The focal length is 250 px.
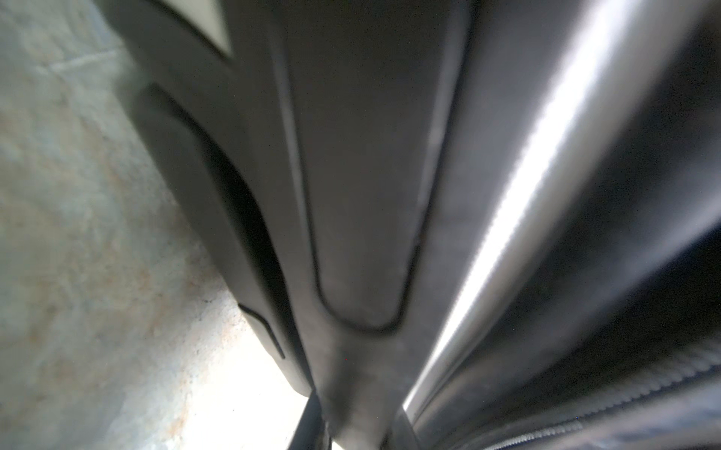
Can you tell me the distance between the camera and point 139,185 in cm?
6.3

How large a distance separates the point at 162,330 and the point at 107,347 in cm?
1.5

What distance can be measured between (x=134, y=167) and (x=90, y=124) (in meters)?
0.01

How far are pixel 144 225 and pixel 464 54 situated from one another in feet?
0.26

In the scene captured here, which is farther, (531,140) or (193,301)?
(193,301)

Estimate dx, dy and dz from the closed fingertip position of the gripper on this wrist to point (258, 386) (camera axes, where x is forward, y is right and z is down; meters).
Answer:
(0.046, -0.050, 0.027)

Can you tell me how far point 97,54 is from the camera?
51 mm

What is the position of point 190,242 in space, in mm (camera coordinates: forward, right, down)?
(81, -51, 2)

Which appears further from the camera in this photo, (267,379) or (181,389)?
(267,379)

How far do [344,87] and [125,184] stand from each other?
60mm

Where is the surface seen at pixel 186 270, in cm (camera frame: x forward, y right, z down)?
(8.1, -5.2, 1.0)

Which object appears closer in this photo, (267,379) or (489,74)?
(489,74)

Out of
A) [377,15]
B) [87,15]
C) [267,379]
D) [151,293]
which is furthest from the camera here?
[267,379]

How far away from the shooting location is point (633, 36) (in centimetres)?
3.2

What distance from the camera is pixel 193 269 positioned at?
0.08m

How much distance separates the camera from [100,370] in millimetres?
62

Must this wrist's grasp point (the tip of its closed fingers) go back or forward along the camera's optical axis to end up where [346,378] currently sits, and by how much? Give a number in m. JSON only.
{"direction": "back", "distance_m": 0.032}

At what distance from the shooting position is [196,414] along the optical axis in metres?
0.10

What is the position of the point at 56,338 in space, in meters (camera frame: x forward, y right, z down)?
(0.053, -0.062, 0.020)

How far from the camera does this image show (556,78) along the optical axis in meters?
0.03

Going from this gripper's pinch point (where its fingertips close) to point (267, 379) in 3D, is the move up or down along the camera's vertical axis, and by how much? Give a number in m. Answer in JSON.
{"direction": "down", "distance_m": 0.028}

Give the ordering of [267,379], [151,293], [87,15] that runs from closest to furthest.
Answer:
[87,15] → [151,293] → [267,379]

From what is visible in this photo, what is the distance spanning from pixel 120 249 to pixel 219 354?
60 millimetres

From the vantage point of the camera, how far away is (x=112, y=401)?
6.6 centimetres

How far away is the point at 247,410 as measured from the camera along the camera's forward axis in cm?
13.4

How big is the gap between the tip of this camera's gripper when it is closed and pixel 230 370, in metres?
0.06
